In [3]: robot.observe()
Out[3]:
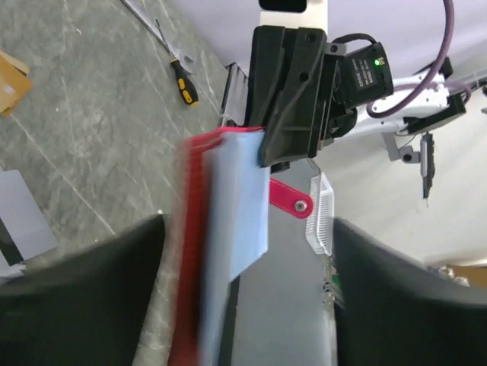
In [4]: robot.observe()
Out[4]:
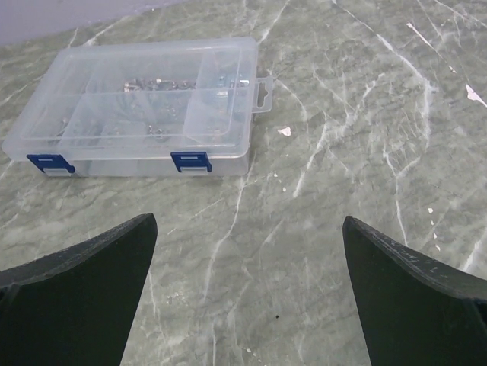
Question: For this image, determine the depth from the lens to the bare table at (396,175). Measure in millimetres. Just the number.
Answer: 257

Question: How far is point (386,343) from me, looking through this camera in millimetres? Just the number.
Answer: 95

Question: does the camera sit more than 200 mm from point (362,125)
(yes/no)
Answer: Yes

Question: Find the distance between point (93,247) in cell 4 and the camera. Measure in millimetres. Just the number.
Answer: 103

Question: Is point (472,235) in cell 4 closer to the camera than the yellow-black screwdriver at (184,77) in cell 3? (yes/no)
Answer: Yes

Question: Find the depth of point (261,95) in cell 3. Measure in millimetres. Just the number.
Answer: 240

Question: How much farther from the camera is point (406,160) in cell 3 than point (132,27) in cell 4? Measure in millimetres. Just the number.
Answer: 481

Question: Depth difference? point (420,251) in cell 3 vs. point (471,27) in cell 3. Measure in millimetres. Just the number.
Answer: 1391

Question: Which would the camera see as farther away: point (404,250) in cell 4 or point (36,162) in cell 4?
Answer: point (36,162) in cell 4

